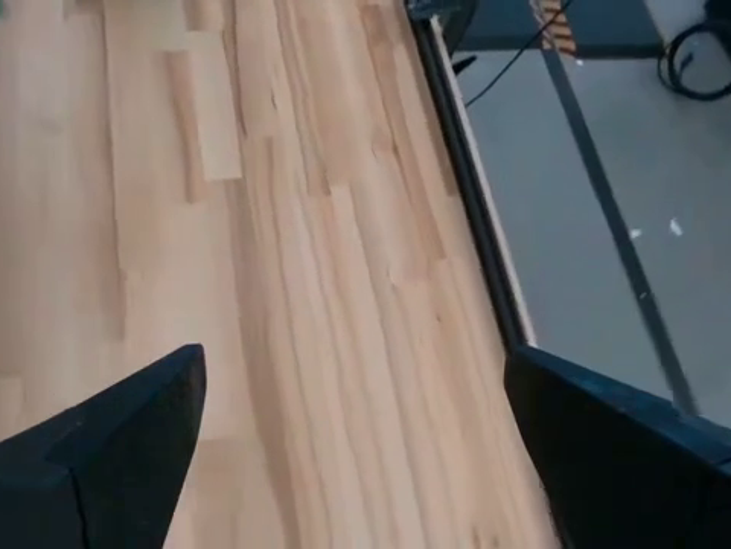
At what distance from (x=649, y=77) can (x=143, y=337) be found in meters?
2.247

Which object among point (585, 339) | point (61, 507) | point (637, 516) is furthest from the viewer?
point (585, 339)

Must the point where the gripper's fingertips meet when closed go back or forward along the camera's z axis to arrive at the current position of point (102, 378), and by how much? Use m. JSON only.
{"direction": "forward", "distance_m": 0.328}

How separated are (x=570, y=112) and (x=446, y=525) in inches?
69.67

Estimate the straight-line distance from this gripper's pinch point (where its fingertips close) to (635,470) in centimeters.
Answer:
5.3

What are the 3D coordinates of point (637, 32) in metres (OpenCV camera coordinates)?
(1.099, -0.983, 2.141)

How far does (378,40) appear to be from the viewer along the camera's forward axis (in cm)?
66.3

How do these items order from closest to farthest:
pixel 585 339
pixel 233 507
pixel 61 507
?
pixel 61 507 < pixel 233 507 < pixel 585 339

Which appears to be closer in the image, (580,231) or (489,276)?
(489,276)

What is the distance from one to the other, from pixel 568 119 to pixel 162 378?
2041 mm

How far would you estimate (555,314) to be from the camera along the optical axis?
159.2 cm

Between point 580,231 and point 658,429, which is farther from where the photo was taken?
point 580,231

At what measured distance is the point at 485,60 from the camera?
1.873 meters

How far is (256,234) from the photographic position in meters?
0.526

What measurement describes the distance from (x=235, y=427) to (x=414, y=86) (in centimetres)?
47.3

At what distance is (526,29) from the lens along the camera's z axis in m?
1.981

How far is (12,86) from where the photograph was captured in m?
0.504

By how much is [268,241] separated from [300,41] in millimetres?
281

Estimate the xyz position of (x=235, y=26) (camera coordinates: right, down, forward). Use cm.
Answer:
(-16.4, -31.1, 60.9)

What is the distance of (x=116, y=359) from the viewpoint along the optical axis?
1.465 feet

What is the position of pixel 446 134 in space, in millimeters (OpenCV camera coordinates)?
(99, -174, 634)

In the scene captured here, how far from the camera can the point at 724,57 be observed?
2160 millimetres

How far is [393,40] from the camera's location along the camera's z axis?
671 millimetres

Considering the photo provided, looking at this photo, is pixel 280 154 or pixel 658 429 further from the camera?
pixel 280 154

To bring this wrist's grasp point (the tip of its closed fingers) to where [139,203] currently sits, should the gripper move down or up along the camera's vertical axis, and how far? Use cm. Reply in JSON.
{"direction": "up", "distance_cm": 9.4}

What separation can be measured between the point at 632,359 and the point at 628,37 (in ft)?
4.390

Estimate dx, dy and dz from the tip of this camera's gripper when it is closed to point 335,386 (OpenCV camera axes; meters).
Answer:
(-0.030, 0.093, 0.387)
